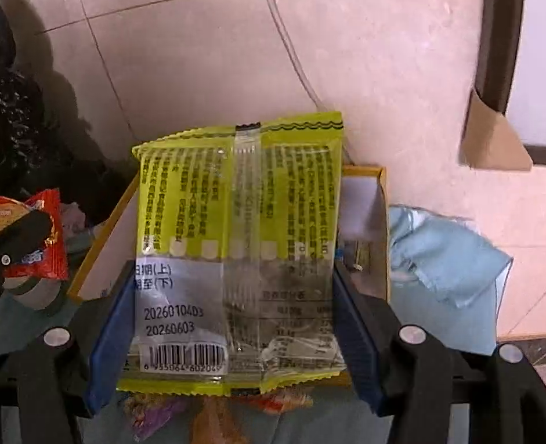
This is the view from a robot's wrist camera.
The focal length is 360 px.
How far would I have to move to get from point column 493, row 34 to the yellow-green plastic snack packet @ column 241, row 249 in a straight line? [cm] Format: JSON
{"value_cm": 33.0}
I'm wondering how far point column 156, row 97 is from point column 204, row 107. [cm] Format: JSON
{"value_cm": 7.1}
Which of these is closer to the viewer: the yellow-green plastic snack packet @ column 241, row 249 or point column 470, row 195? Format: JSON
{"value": "yellow-green plastic snack packet @ column 241, row 249"}
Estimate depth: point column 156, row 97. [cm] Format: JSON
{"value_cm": 45.0}
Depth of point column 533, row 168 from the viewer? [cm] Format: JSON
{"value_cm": 39.6}
